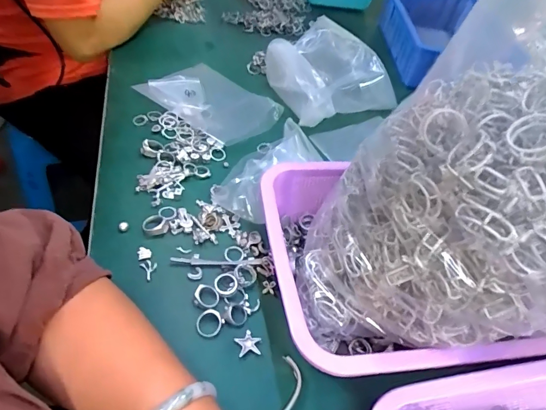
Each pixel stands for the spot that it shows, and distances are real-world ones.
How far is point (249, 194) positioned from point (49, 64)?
54.8 centimetres

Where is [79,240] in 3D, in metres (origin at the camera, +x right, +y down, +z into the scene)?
(-0.160, 0.029, 0.319)

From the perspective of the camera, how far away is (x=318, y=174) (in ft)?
1.41

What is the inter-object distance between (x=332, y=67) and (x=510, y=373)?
0.50 m

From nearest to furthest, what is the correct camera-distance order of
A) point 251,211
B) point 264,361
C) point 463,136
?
point 463,136
point 264,361
point 251,211

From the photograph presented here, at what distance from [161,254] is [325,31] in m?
0.42

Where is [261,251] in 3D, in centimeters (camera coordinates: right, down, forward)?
(-1.3, 5.1, 43.7)

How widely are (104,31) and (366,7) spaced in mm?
607

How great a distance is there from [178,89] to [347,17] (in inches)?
20.47

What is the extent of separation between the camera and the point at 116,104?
55.0 centimetres

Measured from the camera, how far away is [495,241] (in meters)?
0.22

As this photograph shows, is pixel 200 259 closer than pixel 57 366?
No

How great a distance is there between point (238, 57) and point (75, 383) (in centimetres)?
56.3

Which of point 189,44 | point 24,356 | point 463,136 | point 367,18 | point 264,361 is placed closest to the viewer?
point 463,136

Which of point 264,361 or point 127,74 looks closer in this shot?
point 264,361

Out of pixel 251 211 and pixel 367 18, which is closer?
pixel 251 211

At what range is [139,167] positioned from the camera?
19.19 inches

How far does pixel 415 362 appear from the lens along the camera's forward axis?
29.9cm

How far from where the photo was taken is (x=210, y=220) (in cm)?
44.8

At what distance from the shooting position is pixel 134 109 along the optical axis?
1.803 feet

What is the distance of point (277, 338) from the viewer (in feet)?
1.21

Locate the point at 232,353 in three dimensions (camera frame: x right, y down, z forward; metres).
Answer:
(-0.037, 0.134, 0.358)

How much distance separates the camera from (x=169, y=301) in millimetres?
378
